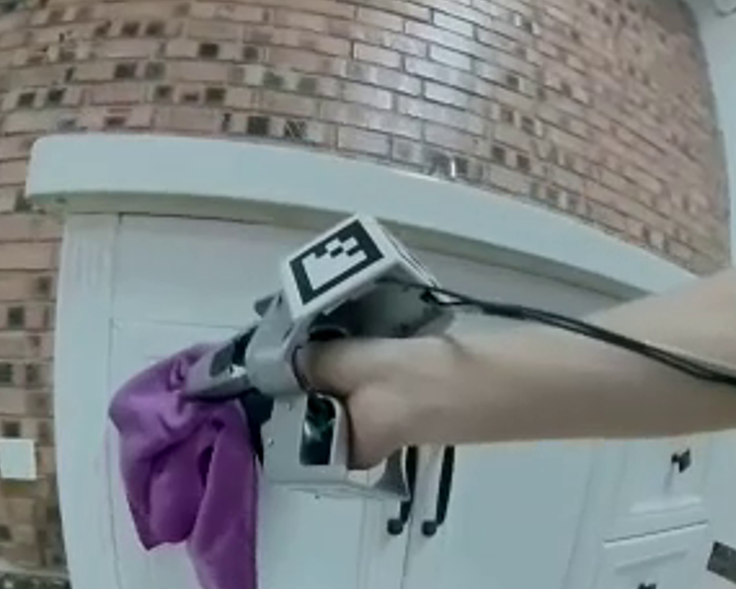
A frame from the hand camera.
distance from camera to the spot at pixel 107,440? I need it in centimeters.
27.9

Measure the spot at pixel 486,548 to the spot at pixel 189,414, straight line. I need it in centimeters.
34.5

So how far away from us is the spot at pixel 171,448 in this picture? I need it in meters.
0.249

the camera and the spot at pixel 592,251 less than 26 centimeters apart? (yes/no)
No

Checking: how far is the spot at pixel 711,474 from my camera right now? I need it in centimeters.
47.9

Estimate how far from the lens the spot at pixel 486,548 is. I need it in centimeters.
35.9

